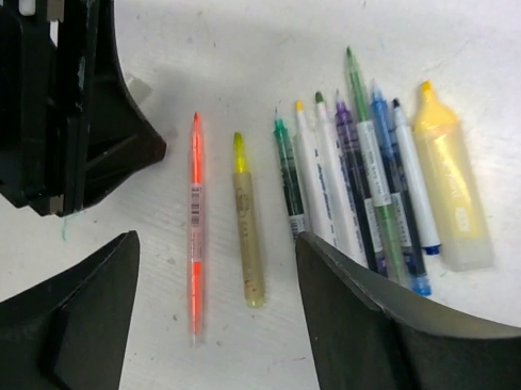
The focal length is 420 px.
Operator: Quick check: fingertips to the stubby yellow highlighter near (440, 143), along the approach axis, how far? Report lengths in metres.
Robot: Along where the gripper points, the separation between its tips and the stubby yellow highlighter near (440, 143) is 0.075 meters.
Operator: If the hand keeps moving straight where it points, how far until the fingertips are level with the yellow-green pen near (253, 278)? Report lengths in metres.
Robot: Depth-wise, along the approach, the yellow-green pen lies in front of the fingers by 0.031 meters.
Operator: Before grasping the yellow-green pen, should you move the gripper right?
Robot: yep
Operator: how much do we shift the wrist sideways to center the fingers on the stubby yellow highlighter near (440, 143)
Report lengths in metres.
Robot: I need to move sideways to line up with the stubby yellow highlighter near (440, 143), and the move is 0.119 meters to the right.
